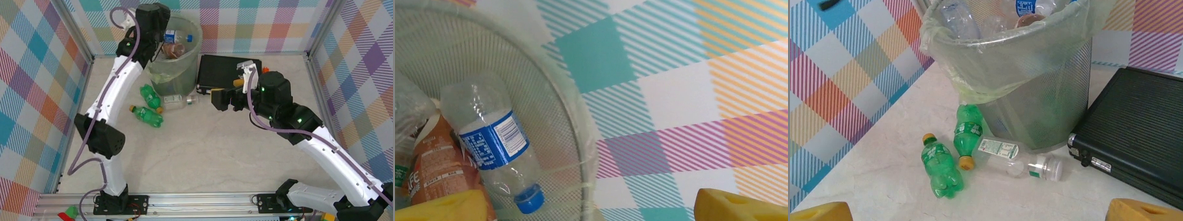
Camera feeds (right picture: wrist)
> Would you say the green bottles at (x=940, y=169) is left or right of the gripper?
Left.
